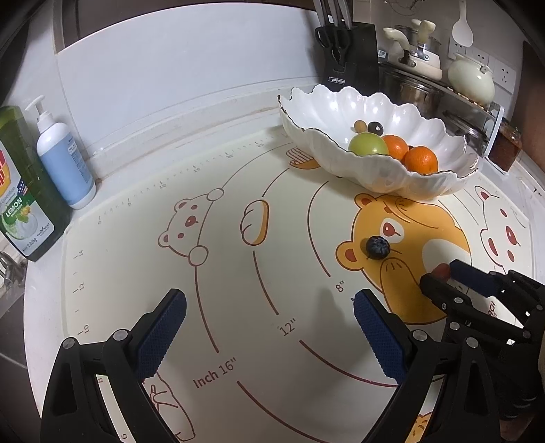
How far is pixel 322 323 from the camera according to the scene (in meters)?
0.132

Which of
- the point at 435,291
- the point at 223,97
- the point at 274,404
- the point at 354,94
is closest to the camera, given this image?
the point at 274,404

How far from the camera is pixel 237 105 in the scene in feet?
1.208

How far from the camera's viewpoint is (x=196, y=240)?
18.3 cm

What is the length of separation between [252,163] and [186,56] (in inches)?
9.27

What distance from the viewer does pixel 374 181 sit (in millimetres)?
173

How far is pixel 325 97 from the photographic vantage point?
0.316 metres

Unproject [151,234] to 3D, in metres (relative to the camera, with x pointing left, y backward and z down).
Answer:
(0.122, -0.190, 0.012)

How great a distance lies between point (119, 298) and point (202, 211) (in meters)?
0.119

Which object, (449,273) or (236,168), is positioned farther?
(236,168)

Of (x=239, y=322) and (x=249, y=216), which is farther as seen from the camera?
(x=249, y=216)

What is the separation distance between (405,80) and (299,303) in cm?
62.1

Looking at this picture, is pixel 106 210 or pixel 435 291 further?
pixel 106 210

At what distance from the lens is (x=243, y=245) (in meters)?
0.179

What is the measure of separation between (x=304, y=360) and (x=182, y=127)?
0.376 metres

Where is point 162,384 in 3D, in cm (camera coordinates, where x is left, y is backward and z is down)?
(7.5, -9.9, 11.0)

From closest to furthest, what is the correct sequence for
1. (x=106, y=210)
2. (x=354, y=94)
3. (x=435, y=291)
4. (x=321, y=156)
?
(x=435, y=291)
(x=321, y=156)
(x=106, y=210)
(x=354, y=94)

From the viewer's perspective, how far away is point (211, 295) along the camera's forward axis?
0.149 metres

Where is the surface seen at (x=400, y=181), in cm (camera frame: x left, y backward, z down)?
(-11.0, -15.7, -3.5)

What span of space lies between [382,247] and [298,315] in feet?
0.283

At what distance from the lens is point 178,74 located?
0.893 ft

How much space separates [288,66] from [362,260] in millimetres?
441

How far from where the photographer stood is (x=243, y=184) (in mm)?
236
